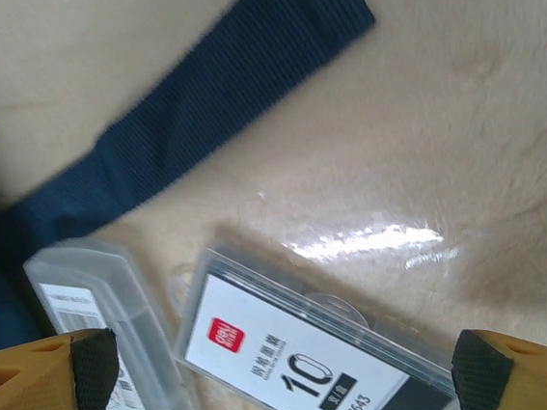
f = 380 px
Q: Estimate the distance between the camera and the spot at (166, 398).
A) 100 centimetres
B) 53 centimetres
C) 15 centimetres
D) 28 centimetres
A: C
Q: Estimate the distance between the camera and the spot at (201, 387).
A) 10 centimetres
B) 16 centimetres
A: B
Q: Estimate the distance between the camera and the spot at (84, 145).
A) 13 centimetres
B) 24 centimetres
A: A
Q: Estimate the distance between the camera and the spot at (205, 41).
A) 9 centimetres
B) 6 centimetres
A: A
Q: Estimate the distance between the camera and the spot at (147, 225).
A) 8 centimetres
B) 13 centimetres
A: B
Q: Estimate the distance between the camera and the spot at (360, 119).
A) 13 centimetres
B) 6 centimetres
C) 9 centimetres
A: C
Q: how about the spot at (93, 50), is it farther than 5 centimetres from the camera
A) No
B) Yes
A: B
